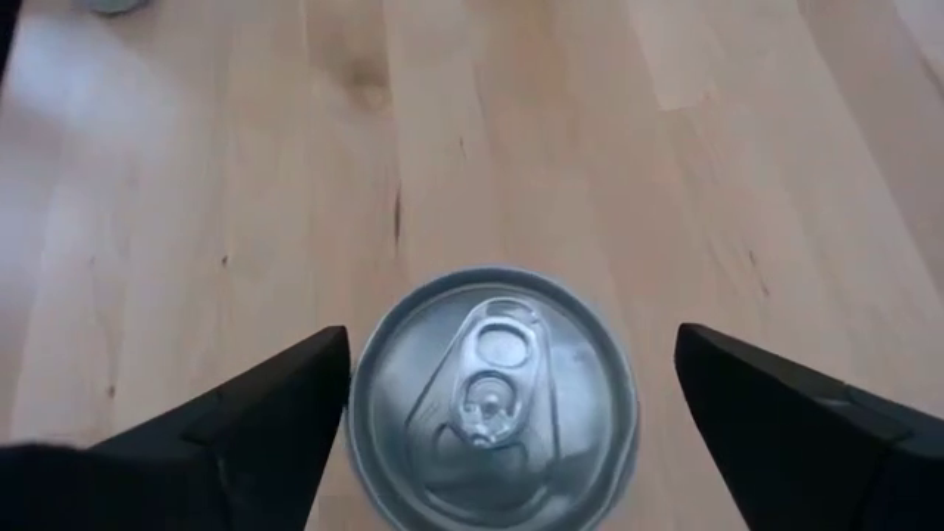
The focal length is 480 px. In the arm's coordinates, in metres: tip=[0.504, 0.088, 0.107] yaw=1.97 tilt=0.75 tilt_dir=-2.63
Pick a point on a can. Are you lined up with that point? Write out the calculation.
Can: at (493, 421)
Where the gripper would land if it went straight down: (519, 347)
Gap right in the image: about -0.005 m
Gap up in the image: about -0.016 m
Image right, in the arm's axes = (cos(yaw), sin(yaw)) = (cos(1.97), sin(1.97)) = (-0.389, 0.921)
Image up, in the arm's axes = (-sin(yaw), cos(yaw)) = (-0.921, -0.389)
Move = gap right * image right + gap up * image up = -0.005 * (-0.389, 0.921) + (-0.016) * (-0.921, -0.389) = (0.017, 0.002) m
New position = tip + move = (0.504, 0.088) + (0.017, 0.002) = (0.521, 0.090) m
Length of the move = sqrt(0.017^2 + 0.002^2) = 0.017 m
Lined up (within 0.02 m)? 0.017 < 0.02, so yes
